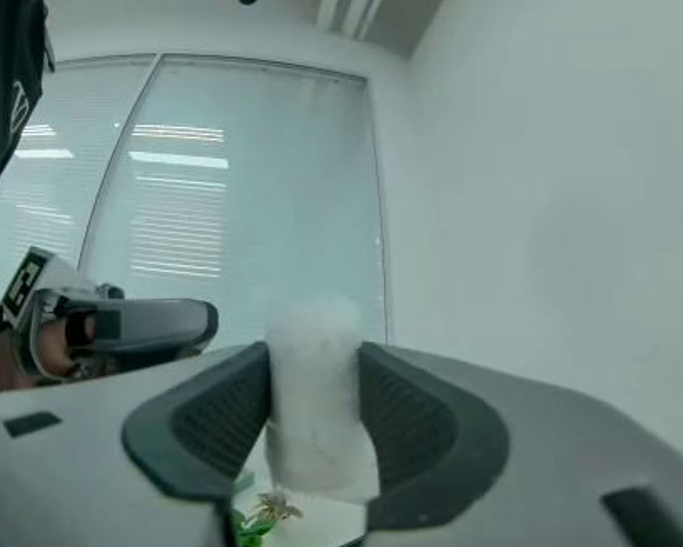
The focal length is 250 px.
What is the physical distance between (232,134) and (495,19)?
3.899 ft

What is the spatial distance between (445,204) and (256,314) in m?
0.876

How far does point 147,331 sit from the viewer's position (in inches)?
4.93

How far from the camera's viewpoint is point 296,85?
1.014 metres

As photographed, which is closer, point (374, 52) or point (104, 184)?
point (104, 184)

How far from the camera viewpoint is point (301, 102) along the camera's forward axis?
3.282 feet

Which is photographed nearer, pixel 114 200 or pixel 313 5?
pixel 114 200

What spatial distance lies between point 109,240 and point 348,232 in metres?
0.886

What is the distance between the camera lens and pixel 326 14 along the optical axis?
40.15 inches

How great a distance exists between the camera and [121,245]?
2.261 feet

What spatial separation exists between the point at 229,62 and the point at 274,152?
0.662 meters

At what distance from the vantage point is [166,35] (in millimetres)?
821

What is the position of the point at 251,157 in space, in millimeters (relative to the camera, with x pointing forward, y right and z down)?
(882, -355, -454)

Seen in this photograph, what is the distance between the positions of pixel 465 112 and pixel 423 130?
1.038 ft

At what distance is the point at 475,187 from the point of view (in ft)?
2.840

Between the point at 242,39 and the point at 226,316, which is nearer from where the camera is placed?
the point at 226,316

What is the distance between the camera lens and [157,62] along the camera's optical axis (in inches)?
31.51

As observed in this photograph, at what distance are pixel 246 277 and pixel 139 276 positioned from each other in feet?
1.224

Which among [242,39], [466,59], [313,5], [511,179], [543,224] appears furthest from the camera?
[313,5]

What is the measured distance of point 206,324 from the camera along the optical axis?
0.458ft

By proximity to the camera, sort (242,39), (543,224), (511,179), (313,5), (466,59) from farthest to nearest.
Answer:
(313,5), (242,39), (466,59), (511,179), (543,224)

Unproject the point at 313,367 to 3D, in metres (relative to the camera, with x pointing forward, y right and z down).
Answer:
(0.106, -0.011, 0.040)

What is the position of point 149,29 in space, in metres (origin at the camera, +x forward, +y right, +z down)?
(0.792, -1.130, -1.412)
